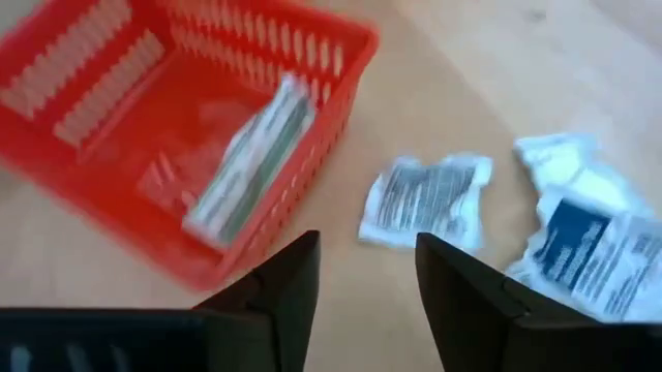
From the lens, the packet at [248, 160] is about 15.3 cm away.
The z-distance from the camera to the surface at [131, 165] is 18.5 cm.
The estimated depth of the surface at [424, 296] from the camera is 9.1 cm.
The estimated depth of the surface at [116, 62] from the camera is 18.7 cm.
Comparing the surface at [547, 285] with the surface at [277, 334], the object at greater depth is the surface at [547, 285].
